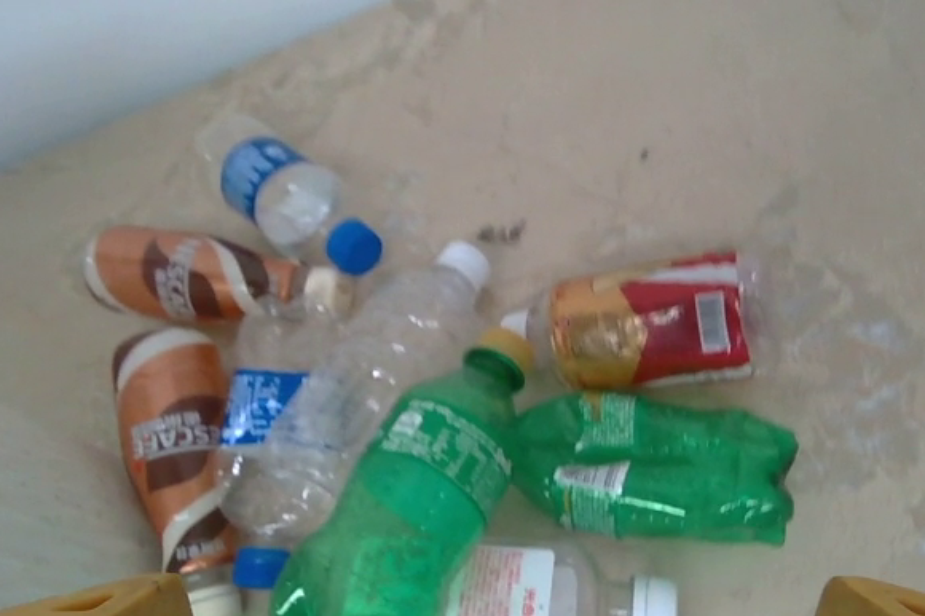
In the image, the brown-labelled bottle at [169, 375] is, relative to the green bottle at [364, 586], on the left.
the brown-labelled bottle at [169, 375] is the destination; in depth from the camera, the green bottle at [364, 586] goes farther
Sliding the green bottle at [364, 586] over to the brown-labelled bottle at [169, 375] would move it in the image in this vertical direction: up.
